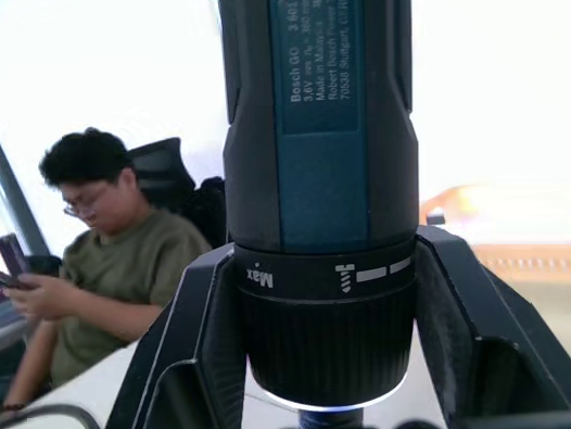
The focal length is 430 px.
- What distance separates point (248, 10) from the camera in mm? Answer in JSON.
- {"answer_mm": 67}
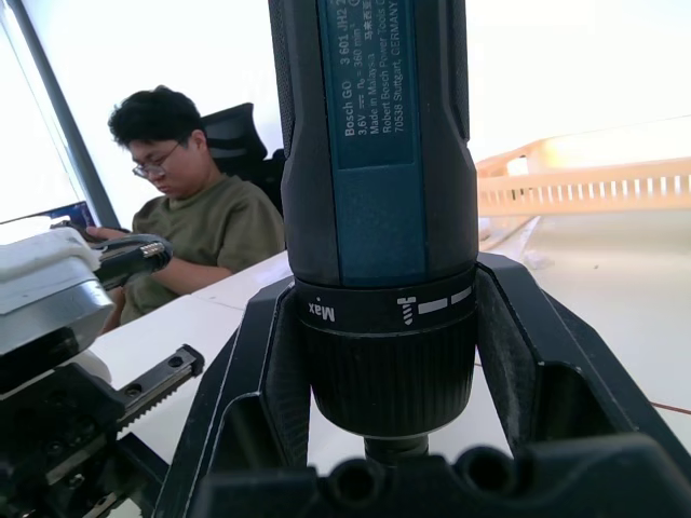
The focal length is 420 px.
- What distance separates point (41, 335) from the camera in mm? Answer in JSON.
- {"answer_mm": 101}
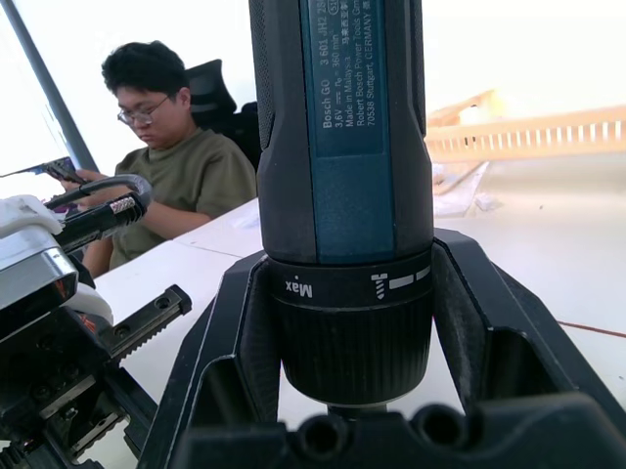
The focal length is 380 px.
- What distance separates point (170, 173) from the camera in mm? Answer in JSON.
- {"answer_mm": 959}
